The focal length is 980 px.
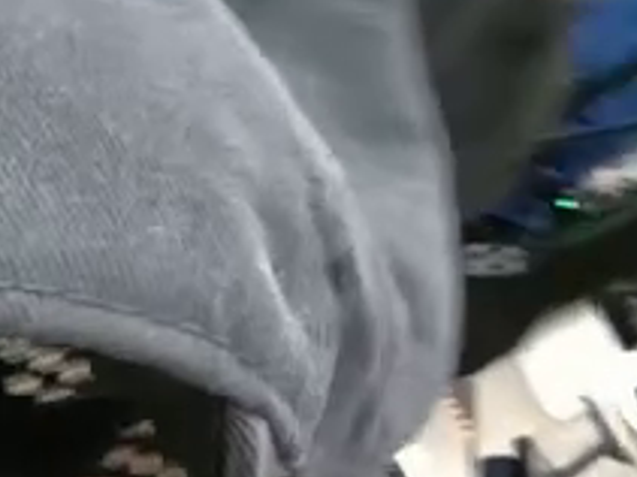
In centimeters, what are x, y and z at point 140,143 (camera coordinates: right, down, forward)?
(-2.0, -1.0, 10.7)

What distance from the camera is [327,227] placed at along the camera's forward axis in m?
0.13

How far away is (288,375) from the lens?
10.4 cm

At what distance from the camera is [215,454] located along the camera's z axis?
0.328 feet

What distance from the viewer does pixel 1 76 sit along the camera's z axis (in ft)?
0.35

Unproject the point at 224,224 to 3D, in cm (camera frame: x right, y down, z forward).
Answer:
(-1.0, -0.1, 10.6)

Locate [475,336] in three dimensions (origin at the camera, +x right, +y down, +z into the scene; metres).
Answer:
(0.105, 0.070, 0.702)

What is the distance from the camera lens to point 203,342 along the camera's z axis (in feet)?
0.32

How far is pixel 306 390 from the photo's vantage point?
10.9 cm

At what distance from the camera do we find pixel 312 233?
0.12 m

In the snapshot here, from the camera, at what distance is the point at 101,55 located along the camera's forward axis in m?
0.11

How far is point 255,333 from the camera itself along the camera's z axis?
0.333 feet
